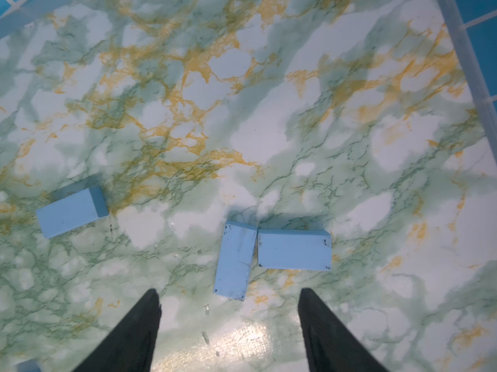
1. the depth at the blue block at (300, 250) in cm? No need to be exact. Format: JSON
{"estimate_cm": 18}
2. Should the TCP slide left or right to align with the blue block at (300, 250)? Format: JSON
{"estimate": "right"}
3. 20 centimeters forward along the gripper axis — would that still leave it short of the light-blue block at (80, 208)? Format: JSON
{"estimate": false}
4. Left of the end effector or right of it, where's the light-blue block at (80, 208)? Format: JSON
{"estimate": "left"}
